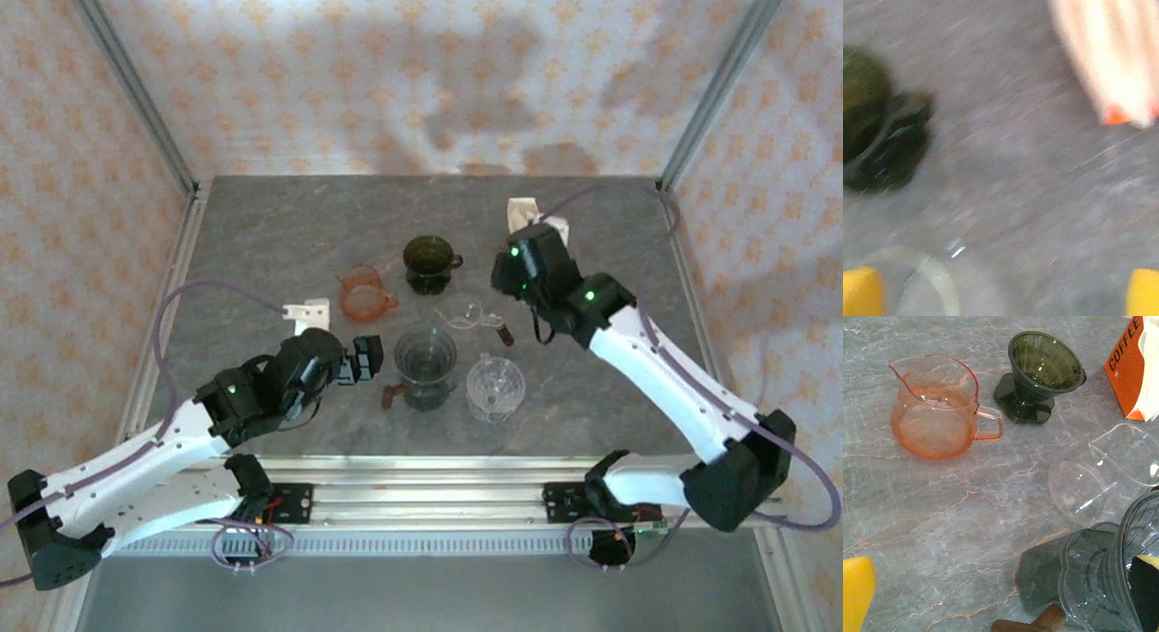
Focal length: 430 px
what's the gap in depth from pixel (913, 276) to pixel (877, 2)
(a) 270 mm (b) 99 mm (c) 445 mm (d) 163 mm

b

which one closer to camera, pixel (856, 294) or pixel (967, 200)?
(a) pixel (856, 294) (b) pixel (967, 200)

a

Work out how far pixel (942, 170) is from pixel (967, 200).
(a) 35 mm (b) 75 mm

a

